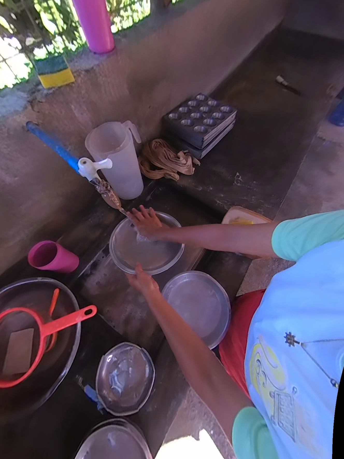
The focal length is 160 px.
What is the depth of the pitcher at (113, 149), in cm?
61.6
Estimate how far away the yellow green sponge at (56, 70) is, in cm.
39.0
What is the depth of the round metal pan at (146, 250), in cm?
51.1
